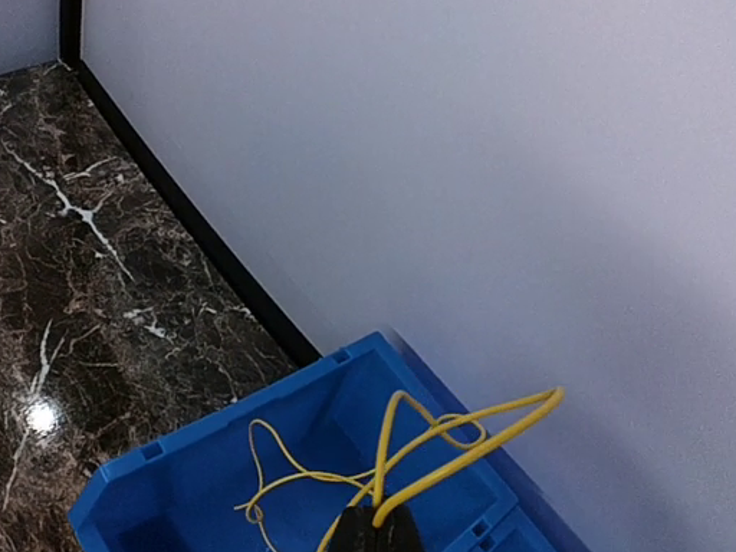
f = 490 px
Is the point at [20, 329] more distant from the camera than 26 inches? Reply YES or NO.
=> NO
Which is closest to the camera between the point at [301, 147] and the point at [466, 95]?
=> The point at [466, 95]
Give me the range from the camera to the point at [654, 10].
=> About 6.8 inches
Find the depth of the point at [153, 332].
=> About 15.9 inches
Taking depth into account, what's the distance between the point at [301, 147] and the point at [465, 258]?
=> About 6.1 inches
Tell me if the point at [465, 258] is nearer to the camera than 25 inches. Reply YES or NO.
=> YES
